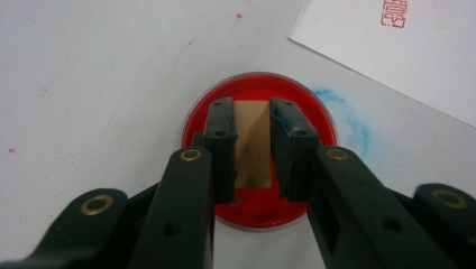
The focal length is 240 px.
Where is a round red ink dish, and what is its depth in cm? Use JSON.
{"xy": [259, 211], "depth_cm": 11.6}
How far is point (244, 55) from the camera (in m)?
0.14
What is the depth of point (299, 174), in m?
0.08
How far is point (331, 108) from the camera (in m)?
0.14
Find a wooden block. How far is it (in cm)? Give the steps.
Location: (252, 110)
Opposite edges: (251, 101), (253, 187)
Apparent size = √((253 − 251)² + (187 − 101)²) = 86 px
Physical size ≈ 3.6 cm
Depth = focal length × physical size / apparent size = 240 × 3.6 / 86 = 10.0 cm
